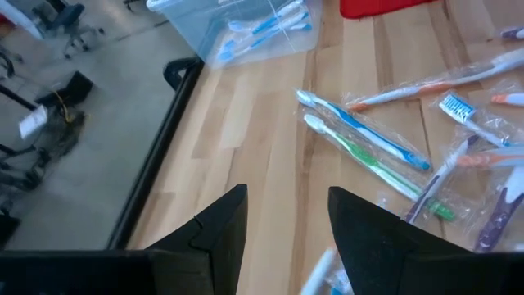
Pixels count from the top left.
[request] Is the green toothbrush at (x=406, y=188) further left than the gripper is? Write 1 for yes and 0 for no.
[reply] 0
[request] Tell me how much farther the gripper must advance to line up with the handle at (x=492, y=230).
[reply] 7.2 centimeters
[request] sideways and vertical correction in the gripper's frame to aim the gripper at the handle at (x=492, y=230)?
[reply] Right 16.4 centimeters, down 7.1 centimeters
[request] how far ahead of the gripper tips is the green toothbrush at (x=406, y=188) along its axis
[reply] 12.3 centimeters
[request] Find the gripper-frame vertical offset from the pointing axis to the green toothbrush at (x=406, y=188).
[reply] Down 6.2 centimeters
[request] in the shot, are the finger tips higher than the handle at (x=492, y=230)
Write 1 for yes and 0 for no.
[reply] 1
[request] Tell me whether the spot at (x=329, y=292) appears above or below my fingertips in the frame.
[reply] Below
